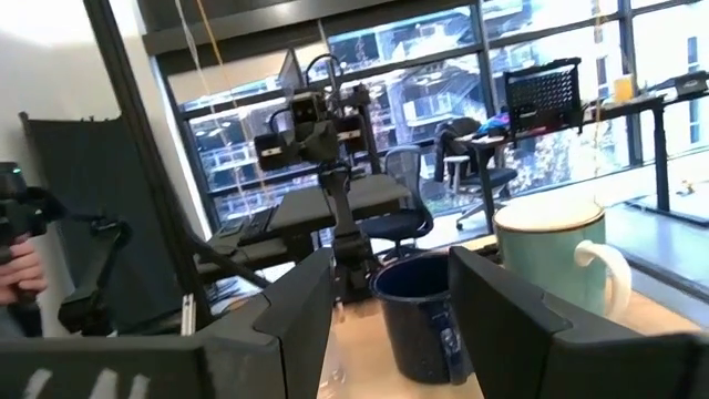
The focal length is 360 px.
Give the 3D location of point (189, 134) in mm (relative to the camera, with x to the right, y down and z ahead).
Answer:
(-1698, -652, 3553)

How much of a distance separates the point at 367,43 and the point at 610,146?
9.103ft

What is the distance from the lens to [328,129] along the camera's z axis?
0.578 m

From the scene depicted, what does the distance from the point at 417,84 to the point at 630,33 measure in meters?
2.249

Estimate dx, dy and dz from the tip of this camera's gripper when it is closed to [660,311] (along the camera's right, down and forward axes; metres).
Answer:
(0.283, 0.091, 0.237)

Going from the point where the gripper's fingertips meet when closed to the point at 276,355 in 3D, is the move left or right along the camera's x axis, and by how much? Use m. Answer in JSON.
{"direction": "left", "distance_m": 0.024}

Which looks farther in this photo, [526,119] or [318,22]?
[318,22]

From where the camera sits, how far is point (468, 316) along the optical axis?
0.295 ft

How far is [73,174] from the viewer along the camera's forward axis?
2788 millimetres

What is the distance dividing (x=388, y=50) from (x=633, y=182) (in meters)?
2.917

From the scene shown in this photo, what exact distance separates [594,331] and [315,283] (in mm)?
53

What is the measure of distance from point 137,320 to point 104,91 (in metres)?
2.015

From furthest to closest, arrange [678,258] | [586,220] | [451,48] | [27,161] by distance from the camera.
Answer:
1. [451,48]
2. [27,161]
3. [678,258]
4. [586,220]

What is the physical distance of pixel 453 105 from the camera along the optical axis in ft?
12.401

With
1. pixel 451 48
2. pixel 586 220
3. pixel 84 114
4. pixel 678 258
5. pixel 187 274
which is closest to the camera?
pixel 586 220

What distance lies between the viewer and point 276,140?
596 mm

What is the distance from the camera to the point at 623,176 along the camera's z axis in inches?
151.80

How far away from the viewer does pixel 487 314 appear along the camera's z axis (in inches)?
3.11

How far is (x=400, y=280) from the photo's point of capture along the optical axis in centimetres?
37.9

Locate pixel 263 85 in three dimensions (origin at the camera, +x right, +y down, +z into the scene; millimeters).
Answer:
(-960, -1127, 3530)

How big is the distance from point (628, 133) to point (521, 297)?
15.301ft

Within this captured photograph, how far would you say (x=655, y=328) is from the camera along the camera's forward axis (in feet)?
1.074

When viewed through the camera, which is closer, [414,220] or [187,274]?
[187,274]

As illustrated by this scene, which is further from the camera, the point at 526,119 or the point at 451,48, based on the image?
the point at 451,48

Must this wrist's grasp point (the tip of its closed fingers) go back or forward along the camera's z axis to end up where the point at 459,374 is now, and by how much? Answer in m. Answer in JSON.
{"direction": "forward", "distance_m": 0.178}

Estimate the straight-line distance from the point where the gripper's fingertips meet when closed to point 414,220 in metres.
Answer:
2.798

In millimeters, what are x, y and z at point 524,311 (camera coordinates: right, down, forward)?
(30, 21, 65)
